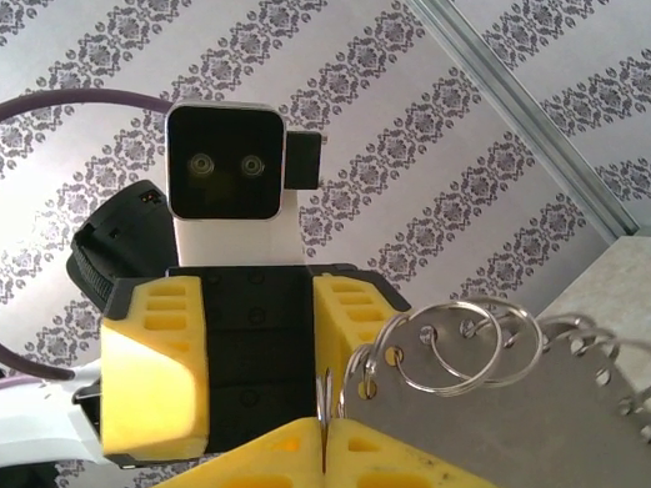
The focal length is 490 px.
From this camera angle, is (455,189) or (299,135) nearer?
(299,135)

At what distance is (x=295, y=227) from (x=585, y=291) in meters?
0.646

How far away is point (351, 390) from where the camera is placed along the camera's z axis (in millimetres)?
109

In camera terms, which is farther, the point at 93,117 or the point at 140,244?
the point at 93,117

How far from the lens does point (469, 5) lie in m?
0.718

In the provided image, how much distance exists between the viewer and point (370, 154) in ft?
2.554

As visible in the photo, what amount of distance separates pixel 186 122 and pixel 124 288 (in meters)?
0.065

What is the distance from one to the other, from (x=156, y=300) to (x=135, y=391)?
3.6 cm

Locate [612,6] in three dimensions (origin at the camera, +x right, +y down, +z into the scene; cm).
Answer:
(30.7, -25.3, 52.9)

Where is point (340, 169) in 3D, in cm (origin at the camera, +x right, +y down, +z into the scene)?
(2.3, -11.7, 77.6)

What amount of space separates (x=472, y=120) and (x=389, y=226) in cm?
21.5

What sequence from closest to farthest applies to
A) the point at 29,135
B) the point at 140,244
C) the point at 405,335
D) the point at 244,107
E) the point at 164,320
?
the point at 405,335 < the point at 164,320 < the point at 244,107 < the point at 140,244 < the point at 29,135

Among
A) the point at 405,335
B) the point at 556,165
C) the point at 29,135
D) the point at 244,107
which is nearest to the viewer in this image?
the point at 405,335

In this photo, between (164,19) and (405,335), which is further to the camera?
(164,19)

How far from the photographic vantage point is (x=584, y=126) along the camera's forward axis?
71.0cm

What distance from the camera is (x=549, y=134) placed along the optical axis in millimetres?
773

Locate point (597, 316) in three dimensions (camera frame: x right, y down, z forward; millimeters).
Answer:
(357, 95, 639)

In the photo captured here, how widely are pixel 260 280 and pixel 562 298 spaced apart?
2.220 feet

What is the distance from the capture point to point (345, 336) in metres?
0.128

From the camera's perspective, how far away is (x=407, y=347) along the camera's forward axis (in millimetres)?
111

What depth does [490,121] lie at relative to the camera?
2.589ft

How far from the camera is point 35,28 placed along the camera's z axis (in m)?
0.723

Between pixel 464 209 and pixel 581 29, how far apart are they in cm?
29.8
